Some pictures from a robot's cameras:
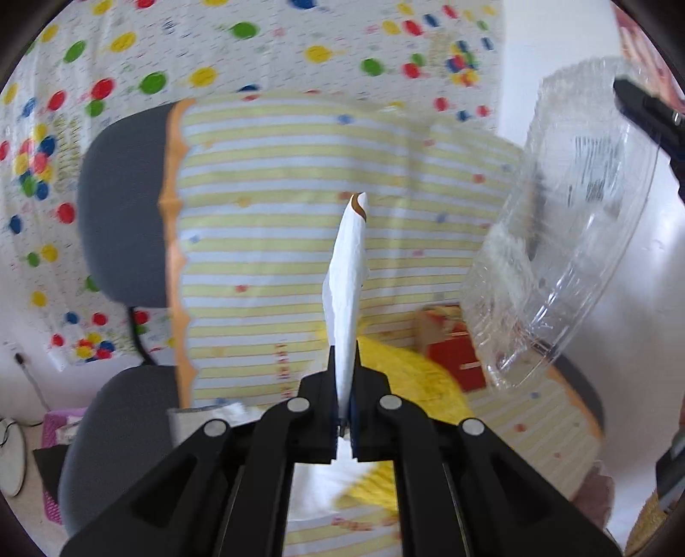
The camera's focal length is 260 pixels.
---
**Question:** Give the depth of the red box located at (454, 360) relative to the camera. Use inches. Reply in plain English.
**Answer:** By my estimate, the red box located at (454, 360) is 11.9 inches from the camera.

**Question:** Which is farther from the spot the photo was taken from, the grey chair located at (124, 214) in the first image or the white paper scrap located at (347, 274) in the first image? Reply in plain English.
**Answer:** Of the grey chair located at (124, 214) in the first image and the white paper scrap located at (347, 274) in the first image, the camera is farther from the grey chair.

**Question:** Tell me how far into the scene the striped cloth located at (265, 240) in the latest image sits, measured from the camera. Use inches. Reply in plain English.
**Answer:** The distance from the camera to the striped cloth located at (265, 240) in the latest image comes out to 10.7 inches.

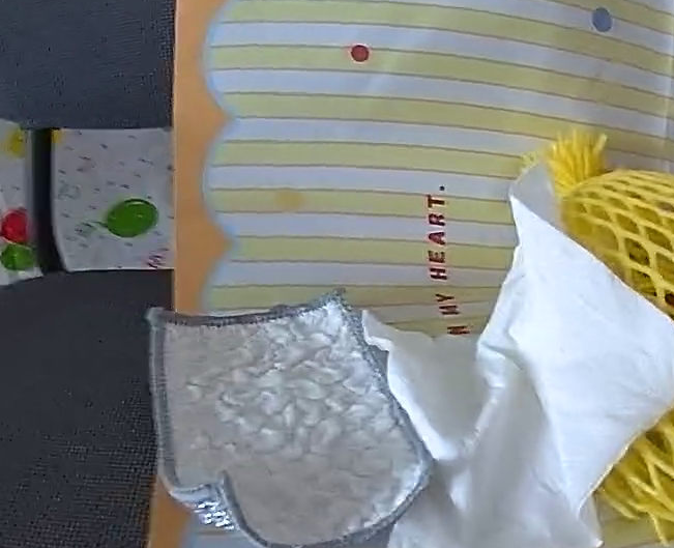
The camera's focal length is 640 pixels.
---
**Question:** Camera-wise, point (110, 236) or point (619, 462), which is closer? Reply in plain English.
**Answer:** Of point (110, 236) and point (619, 462), the one in front from the camera's view is point (619, 462).

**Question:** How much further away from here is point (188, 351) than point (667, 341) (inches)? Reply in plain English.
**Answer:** From the camera, point (188, 351) is more distant than point (667, 341) by 3.1 inches.

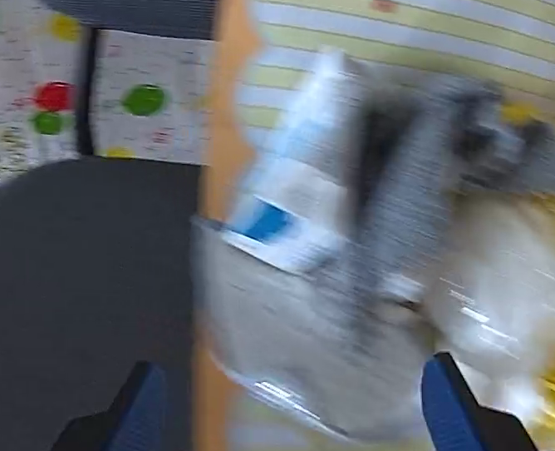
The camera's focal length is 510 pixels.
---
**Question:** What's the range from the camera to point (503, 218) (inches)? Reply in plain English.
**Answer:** The picture puts point (503, 218) at a depth of 9.4 inches.

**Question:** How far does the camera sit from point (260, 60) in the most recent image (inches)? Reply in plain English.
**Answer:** In camera coordinates, point (260, 60) in the most recent image has a depth of 11.6 inches.

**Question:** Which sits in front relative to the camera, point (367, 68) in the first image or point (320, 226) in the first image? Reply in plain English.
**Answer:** Comparing point (367, 68) in the first image with point (320, 226) in the first image, the nearer to the camera is point (320, 226) in the first image.

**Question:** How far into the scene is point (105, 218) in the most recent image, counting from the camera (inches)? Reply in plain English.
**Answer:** The distance from the camera to point (105, 218) in the most recent image comes out to 11.2 inches.

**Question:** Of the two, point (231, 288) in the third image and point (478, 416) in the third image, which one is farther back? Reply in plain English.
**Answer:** Of point (231, 288) in the third image and point (478, 416) in the third image, the one with the larger depth is point (231, 288) in the third image.

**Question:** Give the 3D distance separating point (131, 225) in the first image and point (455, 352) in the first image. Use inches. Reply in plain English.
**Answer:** A straight line from point (131, 225) in the first image to point (455, 352) in the first image would be 16.9 inches long.

